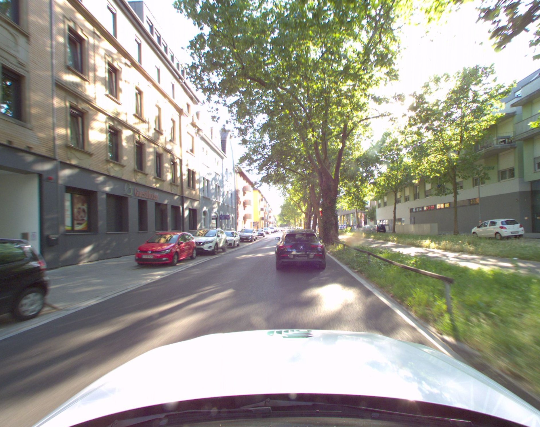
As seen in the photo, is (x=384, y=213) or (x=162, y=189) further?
(x=384, y=213)

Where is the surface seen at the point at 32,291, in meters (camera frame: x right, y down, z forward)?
(-4.40, 1.45, 5.42)

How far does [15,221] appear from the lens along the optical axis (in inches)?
434

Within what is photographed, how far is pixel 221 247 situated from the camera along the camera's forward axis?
60.4 ft

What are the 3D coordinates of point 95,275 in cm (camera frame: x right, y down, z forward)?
(-594, 213, 986)

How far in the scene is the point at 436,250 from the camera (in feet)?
43.1

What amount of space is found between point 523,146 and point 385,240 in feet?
53.9

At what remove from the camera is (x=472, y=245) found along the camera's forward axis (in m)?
13.1

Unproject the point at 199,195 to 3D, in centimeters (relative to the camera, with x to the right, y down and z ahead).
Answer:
(-696, -172, 2857)

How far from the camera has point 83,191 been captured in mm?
13651

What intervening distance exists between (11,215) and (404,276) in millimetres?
13784

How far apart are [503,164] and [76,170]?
3419cm

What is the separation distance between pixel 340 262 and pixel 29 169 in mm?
12078

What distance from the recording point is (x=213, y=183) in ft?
113

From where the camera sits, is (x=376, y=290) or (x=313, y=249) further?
(x=313, y=249)

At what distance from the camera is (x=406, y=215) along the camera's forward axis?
48611 millimetres

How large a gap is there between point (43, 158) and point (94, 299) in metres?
7.24

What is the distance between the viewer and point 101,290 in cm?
766

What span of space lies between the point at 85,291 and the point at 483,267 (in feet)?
34.8

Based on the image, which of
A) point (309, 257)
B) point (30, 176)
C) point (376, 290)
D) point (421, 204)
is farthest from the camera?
point (421, 204)

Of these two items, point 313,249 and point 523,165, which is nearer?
point 313,249

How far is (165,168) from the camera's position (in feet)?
70.8

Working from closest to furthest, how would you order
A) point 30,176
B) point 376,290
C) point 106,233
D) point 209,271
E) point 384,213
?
1. point 376,290
2. point 209,271
3. point 30,176
4. point 106,233
5. point 384,213
